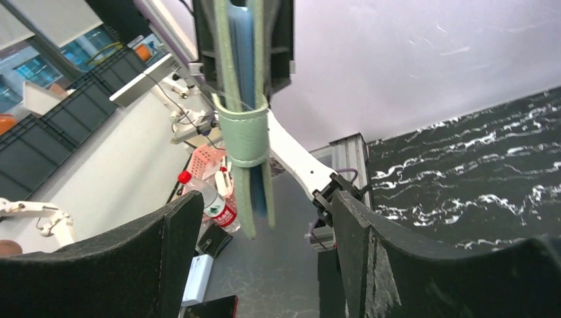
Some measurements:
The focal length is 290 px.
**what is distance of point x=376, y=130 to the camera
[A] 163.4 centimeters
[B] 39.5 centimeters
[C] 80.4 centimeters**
C

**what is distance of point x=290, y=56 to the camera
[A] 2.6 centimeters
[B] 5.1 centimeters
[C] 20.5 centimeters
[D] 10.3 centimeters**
C

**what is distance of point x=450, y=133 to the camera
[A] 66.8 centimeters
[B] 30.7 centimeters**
A

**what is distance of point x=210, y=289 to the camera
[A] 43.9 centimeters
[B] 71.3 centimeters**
B

